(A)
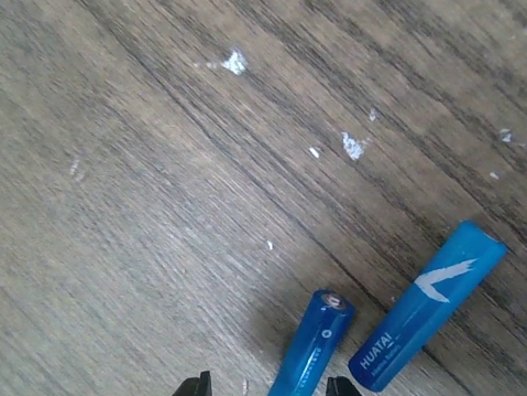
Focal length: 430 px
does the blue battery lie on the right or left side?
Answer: right
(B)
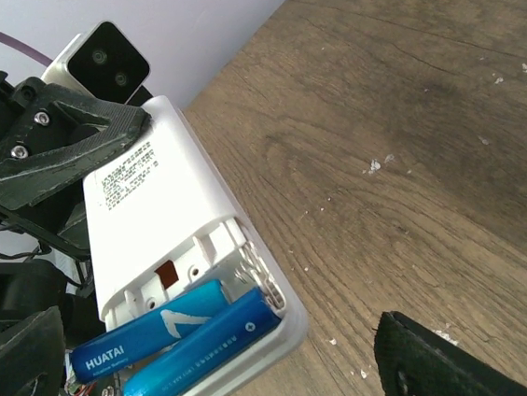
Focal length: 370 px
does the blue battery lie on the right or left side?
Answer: left
